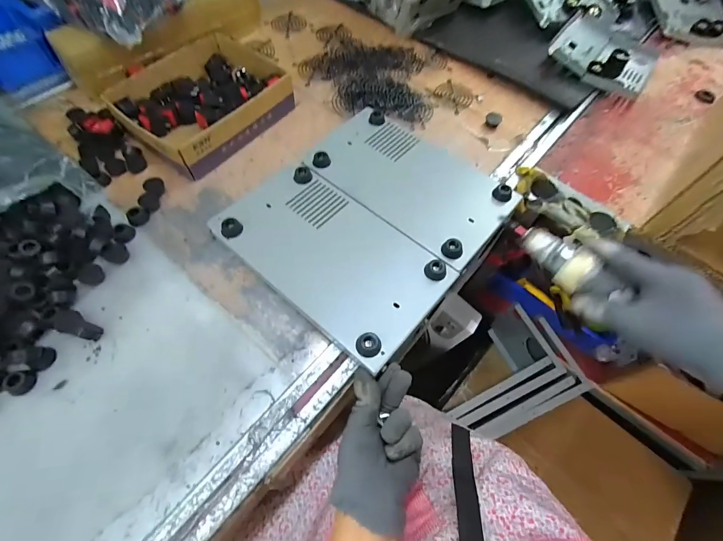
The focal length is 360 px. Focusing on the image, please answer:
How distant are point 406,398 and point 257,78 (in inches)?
21.12

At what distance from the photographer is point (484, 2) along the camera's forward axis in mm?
685

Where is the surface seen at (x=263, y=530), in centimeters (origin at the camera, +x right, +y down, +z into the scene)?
(-10.9, 29.1, 39.6)

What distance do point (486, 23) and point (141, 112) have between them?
0.651m

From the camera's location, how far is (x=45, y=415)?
342mm

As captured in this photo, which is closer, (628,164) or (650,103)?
(628,164)

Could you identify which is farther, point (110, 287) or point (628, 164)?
point (628, 164)

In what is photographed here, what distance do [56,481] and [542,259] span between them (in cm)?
51.1

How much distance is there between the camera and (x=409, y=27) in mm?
652

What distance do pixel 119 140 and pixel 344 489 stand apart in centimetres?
54.2

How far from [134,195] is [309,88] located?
12.62 inches

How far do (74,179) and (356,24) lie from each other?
55.1 centimetres

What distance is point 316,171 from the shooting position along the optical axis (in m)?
0.484

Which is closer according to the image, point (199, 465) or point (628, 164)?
point (199, 465)

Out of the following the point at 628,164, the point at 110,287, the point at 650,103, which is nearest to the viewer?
the point at 110,287

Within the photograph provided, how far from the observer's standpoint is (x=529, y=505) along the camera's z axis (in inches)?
13.79

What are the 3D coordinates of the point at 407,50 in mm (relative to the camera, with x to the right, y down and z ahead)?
(83, -401, 646)

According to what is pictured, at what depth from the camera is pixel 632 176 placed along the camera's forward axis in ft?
1.751

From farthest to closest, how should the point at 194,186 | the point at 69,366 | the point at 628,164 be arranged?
the point at 628,164
the point at 194,186
the point at 69,366

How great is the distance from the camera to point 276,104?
525mm

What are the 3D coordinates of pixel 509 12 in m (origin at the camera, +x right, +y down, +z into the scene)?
(0.295, -0.516, 0.710)

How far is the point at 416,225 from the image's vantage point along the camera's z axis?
0.449m

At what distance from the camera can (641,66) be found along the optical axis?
624mm
